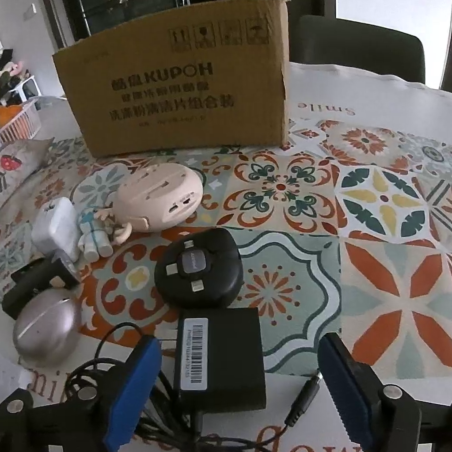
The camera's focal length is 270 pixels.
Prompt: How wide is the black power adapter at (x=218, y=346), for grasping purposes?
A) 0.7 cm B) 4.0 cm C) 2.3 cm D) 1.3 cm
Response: B)

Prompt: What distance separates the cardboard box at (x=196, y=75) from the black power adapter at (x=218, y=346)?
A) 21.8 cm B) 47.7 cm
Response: A)

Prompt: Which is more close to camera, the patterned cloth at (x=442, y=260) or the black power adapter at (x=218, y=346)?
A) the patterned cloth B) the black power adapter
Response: B)

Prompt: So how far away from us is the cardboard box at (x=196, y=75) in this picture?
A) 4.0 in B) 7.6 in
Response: B)

